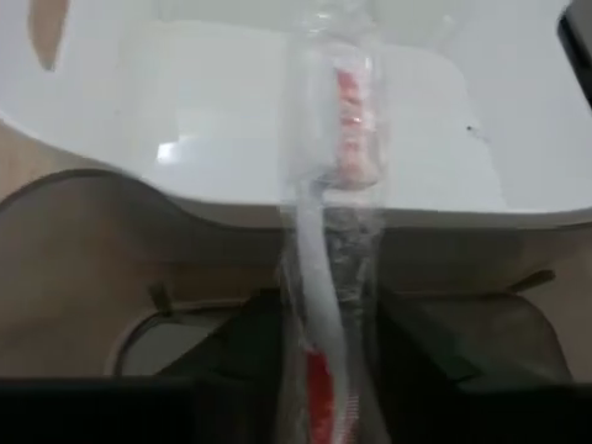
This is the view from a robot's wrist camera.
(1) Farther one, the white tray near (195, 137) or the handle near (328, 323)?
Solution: The white tray
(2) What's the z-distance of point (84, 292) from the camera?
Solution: 13.9 cm
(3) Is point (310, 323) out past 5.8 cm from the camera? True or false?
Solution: True
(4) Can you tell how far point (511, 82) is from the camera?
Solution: 18.8 cm
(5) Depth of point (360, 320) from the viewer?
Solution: 9.0 cm
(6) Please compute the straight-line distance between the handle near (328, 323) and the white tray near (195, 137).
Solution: 11.8 cm
